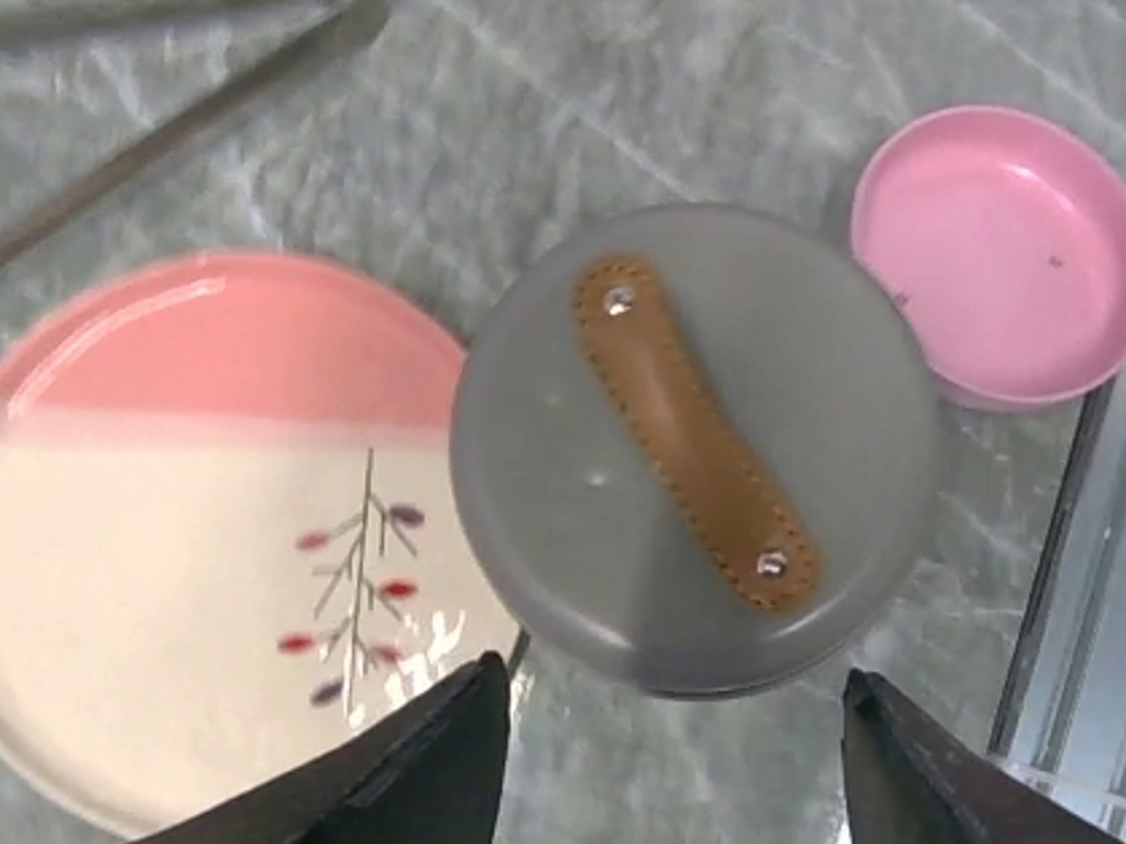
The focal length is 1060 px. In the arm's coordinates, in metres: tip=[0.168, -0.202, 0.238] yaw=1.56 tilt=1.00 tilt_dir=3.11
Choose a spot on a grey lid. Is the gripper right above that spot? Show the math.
Grey lid: pixel (810, 356)
Where the gripper would land: (681, 690)
Offset right in the image ~ 0.026 m
Offset up in the image ~ 0.069 m
Image right, in the arm's axes = (cos(yaw), sin(yaw)) = (cos(1.56), sin(1.56)) = (0.011, 1.000)
Image up, in the arm's axes = (-sin(yaw), cos(yaw)) = (-1.000, 0.011)
Move = offset right * image right + offset up * image up = 0.026 * (0.011, 1.000) + 0.069 * (-1.000, 0.011) = (-0.069, 0.027) m
Target = tip + move = (0.168, -0.202) + (-0.069, 0.027) = (0.099, -0.175) m
Distance to move = sqrt((-0.069)**2 + 0.027**2) = 0.074 m
Lined up (within 0.02 m)? 0.074 >= 0.02, so no
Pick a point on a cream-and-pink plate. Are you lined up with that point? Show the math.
Cream-and-pink plate: pixel (200, 563)
Where the gripper would land: (681, 690)
Offset right in the image ~ -0.172 m
Offset up in the image ~ 0.043 m
Image right, in the arm's axes = (cos(yaw), sin(yaw)) = (cos(1.56), sin(1.56)) = (0.011, 1.000)
Image up, in the arm's axes = (-sin(yaw), cos(yaw)) = (-1.000, 0.011)
Move = offset right * image right + offset up * image up = -0.172 * (0.011, 1.000) + 0.043 * (-1.000, 0.011) = (-0.045, -0.172) m
Target = tip + move = (0.168, -0.202) + (-0.045, -0.172) = (0.123, -0.374) m
Distance to move = sqrt((-0.045)**2 + (-0.172)**2) = 0.178 m
Lined up (within 0.02 m)? 0.178 >= 0.02, so no
